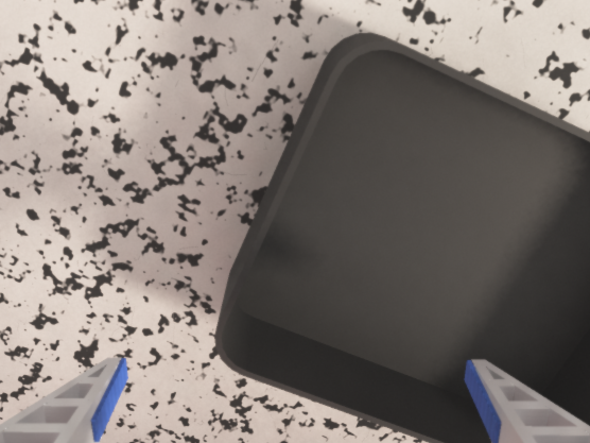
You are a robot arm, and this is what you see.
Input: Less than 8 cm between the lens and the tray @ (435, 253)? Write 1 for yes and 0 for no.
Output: 0
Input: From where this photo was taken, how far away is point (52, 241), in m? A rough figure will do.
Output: 0.19 m
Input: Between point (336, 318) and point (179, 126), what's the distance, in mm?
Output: 84 mm
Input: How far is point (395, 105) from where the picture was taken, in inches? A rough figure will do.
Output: 7 in
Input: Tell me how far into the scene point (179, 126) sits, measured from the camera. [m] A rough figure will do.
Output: 0.17 m
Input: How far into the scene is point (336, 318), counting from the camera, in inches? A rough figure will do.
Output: 8 in
